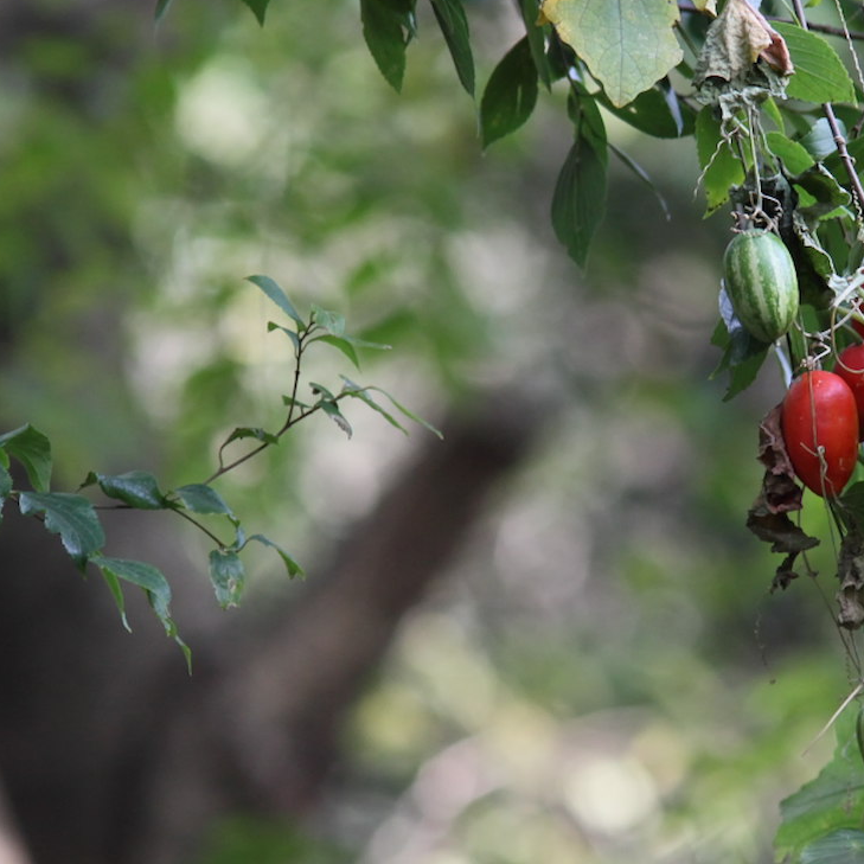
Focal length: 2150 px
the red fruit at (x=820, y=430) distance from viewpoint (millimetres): 947
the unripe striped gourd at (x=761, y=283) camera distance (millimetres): 935
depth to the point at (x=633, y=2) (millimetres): 988
